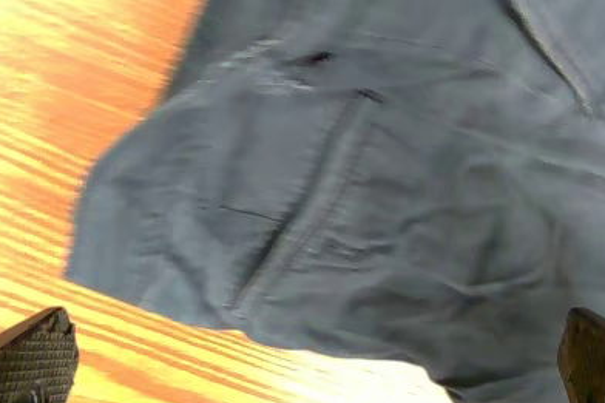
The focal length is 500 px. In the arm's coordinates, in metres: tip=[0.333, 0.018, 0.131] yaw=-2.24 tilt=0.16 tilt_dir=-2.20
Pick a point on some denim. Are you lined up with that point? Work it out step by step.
Denim: pixel (460, 147)
Where the gripper would land: (269, 90)
Offset right in the picture ≈ 0.095 m
Offset up in the picture ≈ -0.035 m
Picture right, in the arm's axes = (cos(yaw), sin(yaw)) = (cos(-2.24), sin(-2.24)) = (-0.620, -0.784)
Picture up, in the arm's axes = (-sin(yaw), cos(yaw)) = (0.784, -0.620)
Move = offset right × picture right + offset up × picture up = 0.095 × (-0.620, -0.784) + (-0.035) × (0.784, -0.620) = (-0.086, -0.053) m
Target = tip + move = (0.333, 0.018) + (-0.086, -0.053) = (0.247, -0.035) m
Distance to move = √((-0.086)² + (-0.053)²) = 0.101 m
Lined up (within 0.02 m)? 0.101 ≥ 0.02, so no
